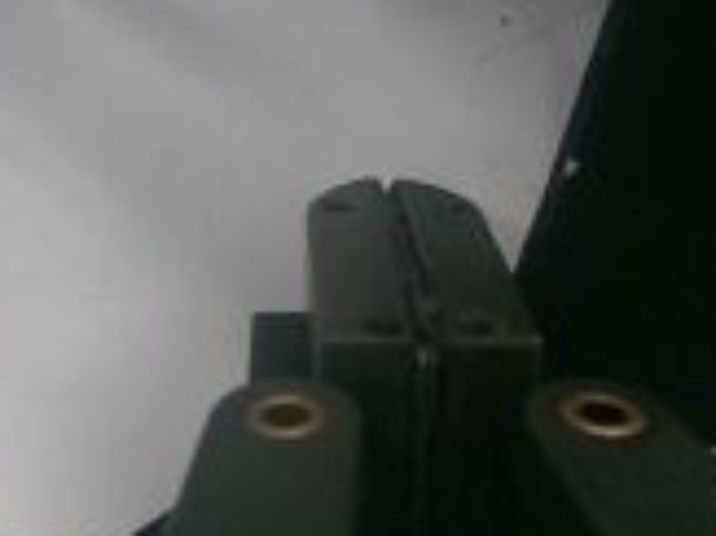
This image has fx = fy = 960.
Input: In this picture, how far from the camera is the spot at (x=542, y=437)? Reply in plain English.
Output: Roughly 6.4 centimetres.
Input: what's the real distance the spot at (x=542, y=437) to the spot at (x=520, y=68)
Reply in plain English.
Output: It comes to 9.7 centimetres.
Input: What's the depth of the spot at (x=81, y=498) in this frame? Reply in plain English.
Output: Looks like 11.0 centimetres.
